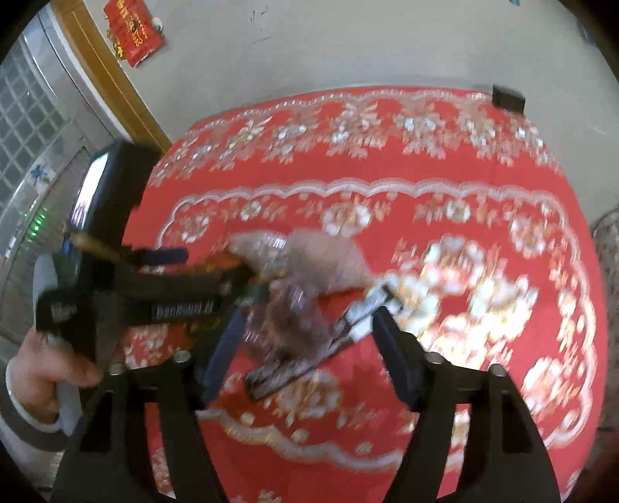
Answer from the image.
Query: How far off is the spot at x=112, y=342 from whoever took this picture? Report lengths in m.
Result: The camera is separated from the spot at x=112, y=342 by 0.090m.
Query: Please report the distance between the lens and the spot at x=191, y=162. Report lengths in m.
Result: The spot at x=191, y=162 appears at a camera distance of 0.419m.
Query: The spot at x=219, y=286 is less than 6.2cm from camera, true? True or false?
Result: False.
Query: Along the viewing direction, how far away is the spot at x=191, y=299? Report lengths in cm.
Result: From where the picture was taken, the spot at x=191, y=299 is about 11.7cm away.
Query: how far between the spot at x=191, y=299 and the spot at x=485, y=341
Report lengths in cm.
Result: Between the spot at x=191, y=299 and the spot at x=485, y=341, the distance is 20.6cm.
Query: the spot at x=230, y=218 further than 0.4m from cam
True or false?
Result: False.
